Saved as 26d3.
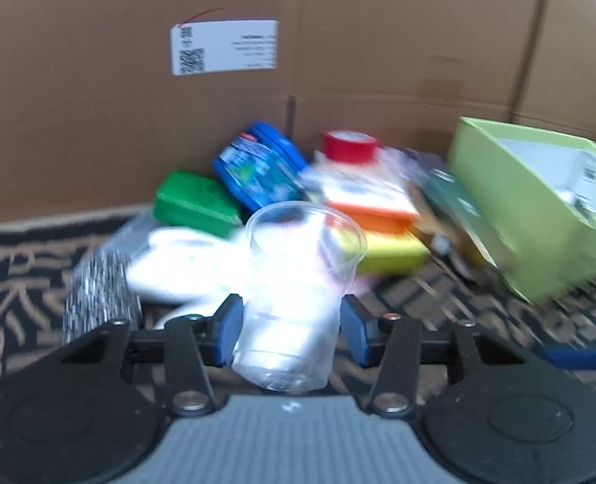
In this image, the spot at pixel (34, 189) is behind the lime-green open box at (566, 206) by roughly 4.2 centimetres.
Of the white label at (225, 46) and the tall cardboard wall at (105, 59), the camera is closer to the tall cardboard wall.
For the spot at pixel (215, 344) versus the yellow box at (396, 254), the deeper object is the yellow box at (396, 254).
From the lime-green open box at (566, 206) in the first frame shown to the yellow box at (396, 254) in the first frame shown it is 13.4 centimetres.
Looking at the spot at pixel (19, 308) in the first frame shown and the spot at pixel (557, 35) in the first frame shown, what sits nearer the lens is the spot at pixel (19, 308) in the first frame shown.
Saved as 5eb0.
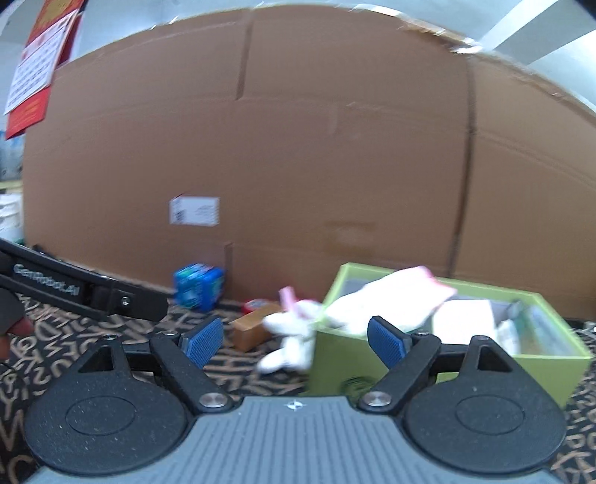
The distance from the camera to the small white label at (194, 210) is 39.8 centimetres.
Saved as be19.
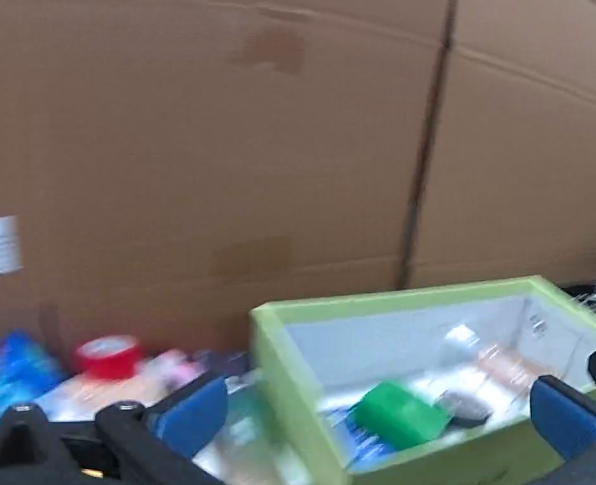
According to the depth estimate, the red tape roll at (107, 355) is 31.8 centimetres from the camera.
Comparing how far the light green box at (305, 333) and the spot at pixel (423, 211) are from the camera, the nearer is the light green box at (305, 333).
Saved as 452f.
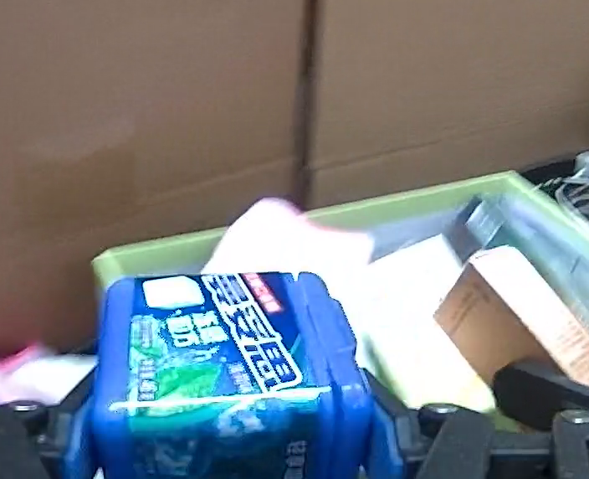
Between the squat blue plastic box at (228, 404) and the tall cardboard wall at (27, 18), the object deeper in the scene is the tall cardboard wall.
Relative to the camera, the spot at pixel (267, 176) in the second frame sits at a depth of 37.3 centimetres.
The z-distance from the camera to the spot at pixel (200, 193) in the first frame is 26.0 centimetres.
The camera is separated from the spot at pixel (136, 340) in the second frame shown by 26.7 centimetres.
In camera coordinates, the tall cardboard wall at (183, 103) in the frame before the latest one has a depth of 32.7 centimetres.
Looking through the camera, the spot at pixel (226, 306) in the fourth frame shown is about 13.5 centimetres away.
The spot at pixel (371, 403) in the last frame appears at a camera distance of 11.7 centimetres.
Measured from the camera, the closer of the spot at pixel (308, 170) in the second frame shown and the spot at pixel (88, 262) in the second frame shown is the spot at pixel (308, 170) in the second frame shown.
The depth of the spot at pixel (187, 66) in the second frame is 34.0 centimetres.
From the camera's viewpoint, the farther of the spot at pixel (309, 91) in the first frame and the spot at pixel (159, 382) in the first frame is the spot at pixel (309, 91) in the first frame.
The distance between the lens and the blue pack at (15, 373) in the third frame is 28.3 centimetres.
